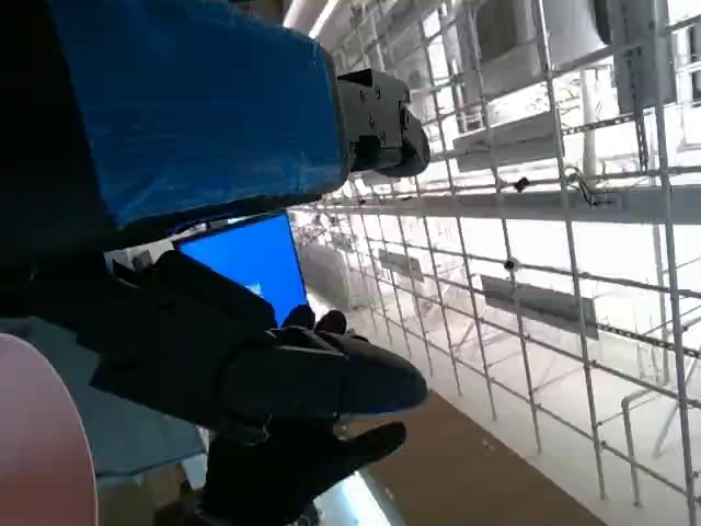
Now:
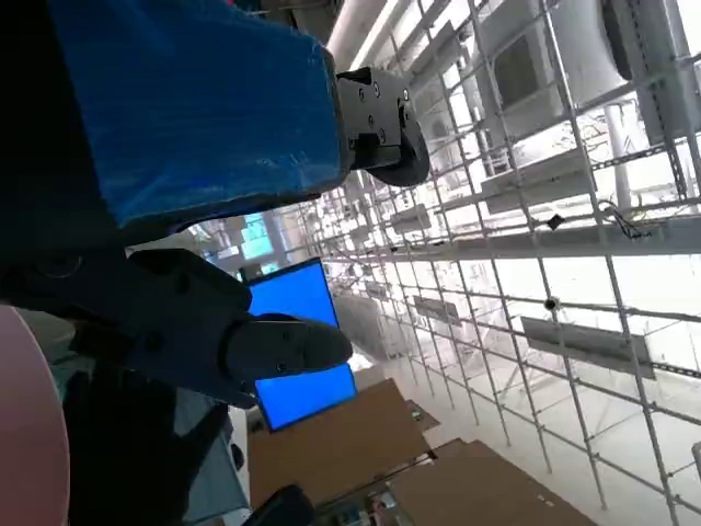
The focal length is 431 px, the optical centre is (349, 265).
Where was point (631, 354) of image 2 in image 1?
[579, 315]
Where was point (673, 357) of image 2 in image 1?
[615, 320]
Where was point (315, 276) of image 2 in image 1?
[281, 228]
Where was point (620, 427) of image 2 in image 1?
[562, 381]
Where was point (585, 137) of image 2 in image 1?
[559, 100]
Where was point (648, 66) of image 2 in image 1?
[628, 30]
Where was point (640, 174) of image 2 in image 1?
[607, 142]
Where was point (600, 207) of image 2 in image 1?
[566, 173]
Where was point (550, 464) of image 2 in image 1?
[495, 412]
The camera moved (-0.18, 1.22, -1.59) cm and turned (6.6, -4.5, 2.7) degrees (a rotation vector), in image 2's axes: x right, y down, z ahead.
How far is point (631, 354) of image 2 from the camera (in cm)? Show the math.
Match in image 1: (579, 315)
Lens distortion: small
Corrected for the turn = (579, 315) rotated by (-6.6, 4.5, -2.7) degrees = (633, 357)
Disparity in y = 357 − 354 = 3 px, too small to triangulate
Depth by eye ≈ 290.5 cm
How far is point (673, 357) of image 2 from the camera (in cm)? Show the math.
Match in image 1: (615, 320)
Lens distortion: small
Corrected for the turn = (615, 320) rotated by (-6.6, 4.5, -2.7) degrees = (674, 361)
Disparity in y = 361 − 357 = 4 px, too small to triangulate
Depth by eye ≈ 271.8 cm
